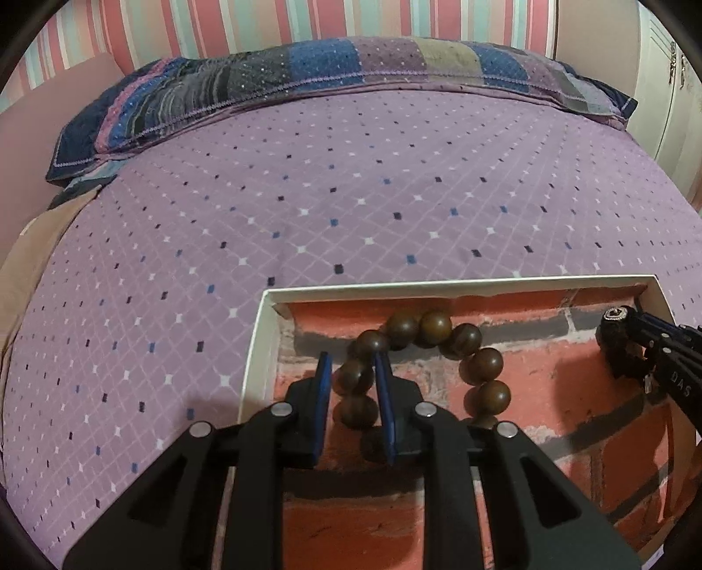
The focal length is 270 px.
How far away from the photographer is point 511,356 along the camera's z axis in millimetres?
145

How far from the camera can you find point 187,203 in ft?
0.945

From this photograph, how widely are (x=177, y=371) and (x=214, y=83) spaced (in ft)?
2.315

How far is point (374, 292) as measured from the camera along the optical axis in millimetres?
149

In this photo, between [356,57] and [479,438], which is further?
[356,57]

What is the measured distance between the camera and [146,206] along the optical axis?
303 millimetres

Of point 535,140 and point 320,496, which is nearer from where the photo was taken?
point 320,496

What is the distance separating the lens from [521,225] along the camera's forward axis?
211 millimetres

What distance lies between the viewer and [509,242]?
20.0 cm

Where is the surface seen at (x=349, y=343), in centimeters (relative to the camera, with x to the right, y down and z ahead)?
(-0.1, 3.4, 16.2)

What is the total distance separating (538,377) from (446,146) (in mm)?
302

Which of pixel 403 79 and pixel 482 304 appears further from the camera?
pixel 403 79

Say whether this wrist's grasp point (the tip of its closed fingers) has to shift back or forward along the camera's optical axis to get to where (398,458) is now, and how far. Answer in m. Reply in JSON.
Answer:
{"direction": "back", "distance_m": 0.073}

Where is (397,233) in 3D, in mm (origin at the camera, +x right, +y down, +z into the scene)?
(38, -44, 214)

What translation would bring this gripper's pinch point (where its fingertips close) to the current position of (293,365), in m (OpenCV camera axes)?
(-0.034, 0.012, 0.026)

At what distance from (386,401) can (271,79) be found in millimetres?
700

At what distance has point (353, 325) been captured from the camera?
165 mm

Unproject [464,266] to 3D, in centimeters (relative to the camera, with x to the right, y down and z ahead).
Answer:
(8.4, -1.5, 18.8)

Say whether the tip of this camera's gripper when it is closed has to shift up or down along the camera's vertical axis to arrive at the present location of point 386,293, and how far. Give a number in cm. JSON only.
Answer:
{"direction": "up", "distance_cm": 3.2}

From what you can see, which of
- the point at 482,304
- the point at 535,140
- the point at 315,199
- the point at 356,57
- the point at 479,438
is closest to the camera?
the point at 479,438

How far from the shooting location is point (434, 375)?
0.477 ft

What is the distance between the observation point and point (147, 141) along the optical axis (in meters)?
0.510

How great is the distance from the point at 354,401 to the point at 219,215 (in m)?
0.239

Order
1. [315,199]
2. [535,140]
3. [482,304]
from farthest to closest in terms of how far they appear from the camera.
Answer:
1. [535,140]
2. [315,199]
3. [482,304]

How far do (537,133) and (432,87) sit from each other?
280mm

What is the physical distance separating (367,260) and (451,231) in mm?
77

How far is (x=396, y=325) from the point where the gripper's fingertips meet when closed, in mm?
35
